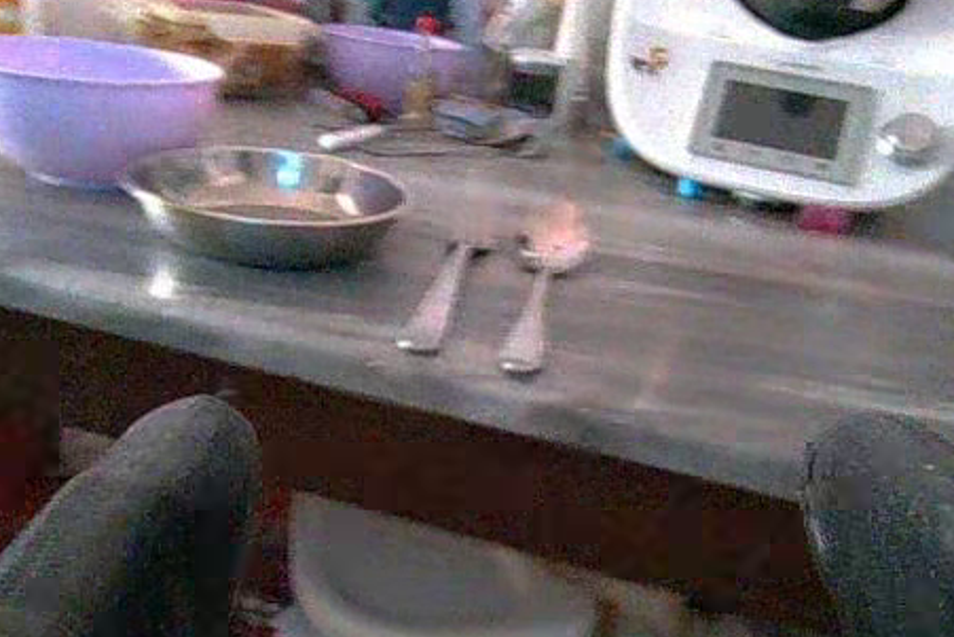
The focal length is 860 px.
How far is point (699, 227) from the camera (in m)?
0.62
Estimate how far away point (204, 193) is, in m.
0.47
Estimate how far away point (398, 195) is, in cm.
45.2
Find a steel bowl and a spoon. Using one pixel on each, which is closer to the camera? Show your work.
Steel bowl: at (265, 199), depth ≈ 47.5 cm
Spoon: at (527, 331), depth ≈ 38.8 cm
Compare the depths: 38.8 < 47.5
Closer: spoon
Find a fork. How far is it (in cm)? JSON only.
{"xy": [438, 295], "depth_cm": 41.4}
